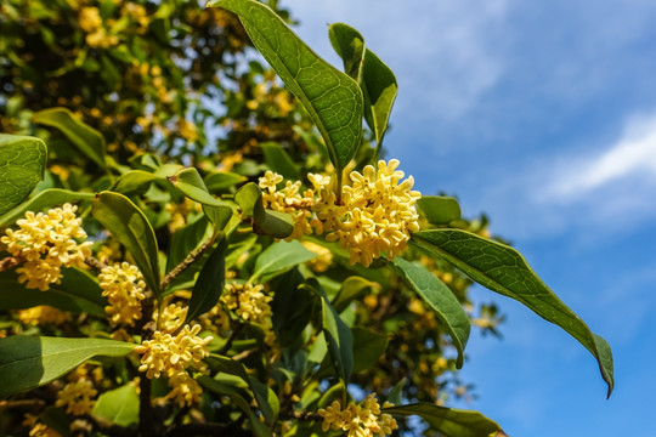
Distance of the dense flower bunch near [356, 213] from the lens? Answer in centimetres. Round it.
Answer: 26cm
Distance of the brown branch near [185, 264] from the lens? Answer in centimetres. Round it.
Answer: 30cm
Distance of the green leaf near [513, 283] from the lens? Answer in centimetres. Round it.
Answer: 26cm
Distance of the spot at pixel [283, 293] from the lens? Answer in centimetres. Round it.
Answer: 36cm
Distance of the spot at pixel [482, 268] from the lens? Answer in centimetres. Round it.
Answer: 27cm
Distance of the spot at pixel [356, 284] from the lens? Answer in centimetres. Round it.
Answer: 39cm
